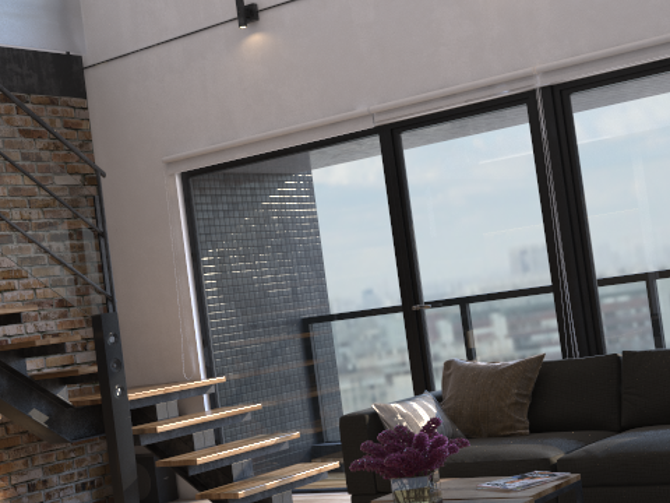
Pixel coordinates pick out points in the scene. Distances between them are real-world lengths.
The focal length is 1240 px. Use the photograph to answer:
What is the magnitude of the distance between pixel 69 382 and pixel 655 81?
143 inches

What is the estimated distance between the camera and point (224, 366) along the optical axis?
7761 millimetres

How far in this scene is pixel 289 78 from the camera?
7269 millimetres

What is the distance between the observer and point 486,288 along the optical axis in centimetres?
663

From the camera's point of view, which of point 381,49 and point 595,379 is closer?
point 595,379

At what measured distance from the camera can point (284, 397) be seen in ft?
24.6

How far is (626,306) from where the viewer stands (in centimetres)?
616

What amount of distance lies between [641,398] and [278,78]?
9.91ft

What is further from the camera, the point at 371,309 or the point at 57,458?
the point at 57,458

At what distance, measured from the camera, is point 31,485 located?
753 centimetres

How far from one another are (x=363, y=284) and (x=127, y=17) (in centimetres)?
245

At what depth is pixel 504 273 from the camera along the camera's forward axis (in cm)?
657

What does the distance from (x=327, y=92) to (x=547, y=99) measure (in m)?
1.40

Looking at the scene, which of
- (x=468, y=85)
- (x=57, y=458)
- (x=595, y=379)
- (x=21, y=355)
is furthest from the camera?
(x=57, y=458)

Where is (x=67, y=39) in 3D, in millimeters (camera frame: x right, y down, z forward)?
(-1733, -1376, 8143)

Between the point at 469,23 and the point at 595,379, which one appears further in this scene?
the point at 469,23

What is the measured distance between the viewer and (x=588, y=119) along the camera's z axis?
20.5 feet

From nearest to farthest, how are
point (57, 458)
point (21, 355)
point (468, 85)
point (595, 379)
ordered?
point (595, 379) < point (468, 85) < point (21, 355) < point (57, 458)

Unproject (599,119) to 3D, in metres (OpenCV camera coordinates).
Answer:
(1.34, -0.67, 6.20)

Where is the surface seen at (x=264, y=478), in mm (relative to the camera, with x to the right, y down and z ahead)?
(-387, 1256, 6892)

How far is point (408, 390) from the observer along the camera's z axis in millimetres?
6944

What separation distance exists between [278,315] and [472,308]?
1344 millimetres

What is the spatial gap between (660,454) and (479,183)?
228cm
